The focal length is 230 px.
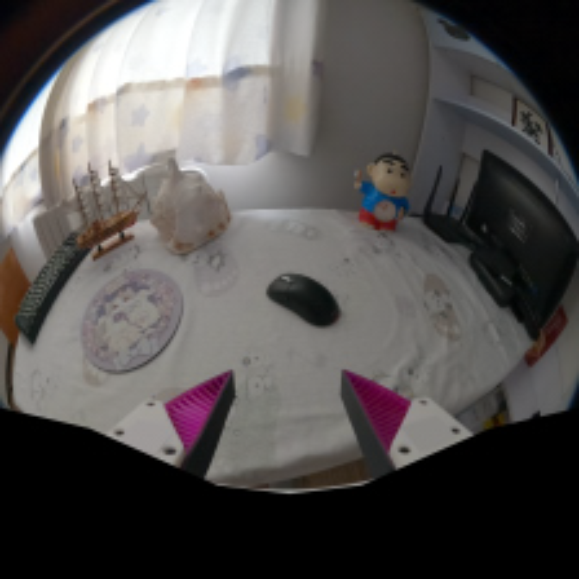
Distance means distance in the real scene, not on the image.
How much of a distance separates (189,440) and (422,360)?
36.7cm

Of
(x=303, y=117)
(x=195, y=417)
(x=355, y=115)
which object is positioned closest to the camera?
(x=195, y=417)

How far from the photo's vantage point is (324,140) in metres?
0.681

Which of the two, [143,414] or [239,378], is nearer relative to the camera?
[143,414]

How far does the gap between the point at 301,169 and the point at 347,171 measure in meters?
0.188

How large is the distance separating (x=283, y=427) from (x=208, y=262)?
1.086 ft

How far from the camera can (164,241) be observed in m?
0.457

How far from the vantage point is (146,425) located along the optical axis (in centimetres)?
7.2

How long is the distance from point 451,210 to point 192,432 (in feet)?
3.352

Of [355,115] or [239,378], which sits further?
[355,115]

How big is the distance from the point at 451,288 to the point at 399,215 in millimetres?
240

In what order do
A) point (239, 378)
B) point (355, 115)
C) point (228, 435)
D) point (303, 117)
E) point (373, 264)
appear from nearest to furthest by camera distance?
point (228, 435)
point (239, 378)
point (373, 264)
point (303, 117)
point (355, 115)

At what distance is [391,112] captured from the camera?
60.2 centimetres

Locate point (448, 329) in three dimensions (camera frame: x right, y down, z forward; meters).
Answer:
(0.321, 0.083, 0.369)

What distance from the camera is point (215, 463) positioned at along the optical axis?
0.190m

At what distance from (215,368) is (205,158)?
24.67 inches

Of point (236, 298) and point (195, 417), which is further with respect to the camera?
point (236, 298)

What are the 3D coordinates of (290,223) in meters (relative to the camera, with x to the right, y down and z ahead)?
(0.003, -0.166, 0.563)

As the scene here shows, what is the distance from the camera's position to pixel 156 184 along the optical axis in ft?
1.963

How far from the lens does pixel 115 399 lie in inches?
8.35

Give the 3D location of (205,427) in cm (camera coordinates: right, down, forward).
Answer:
(-3.9, 6.4, 8.4)

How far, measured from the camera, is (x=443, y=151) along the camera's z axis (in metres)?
0.675

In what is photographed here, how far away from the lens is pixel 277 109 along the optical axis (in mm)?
559
